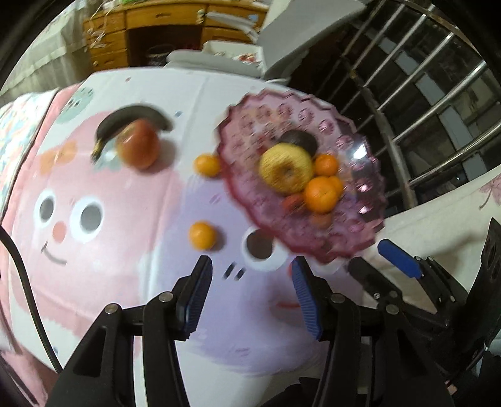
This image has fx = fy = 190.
Suppose a bug flipped the camera feed horizontally. Would the dark avocado-like fruit at (302, 141) then show up to the left or right of the dark banana? -> left
A card covers exactly one half of the image, right or left. Which half must it be if the part of the pink dish at (360, 225) is showing? -> left
If your gaze crosses the photo side to side and lands on the dark avocado-like fruit at (302, 141) later than the red apple at (139, 146), which edge is it heading toward, right or left? -> right
To swap the yellow apple at (286, 167) and the dark banana, which way should someone at the camera slide the yellow apple at (286, 167), left or right? -> left
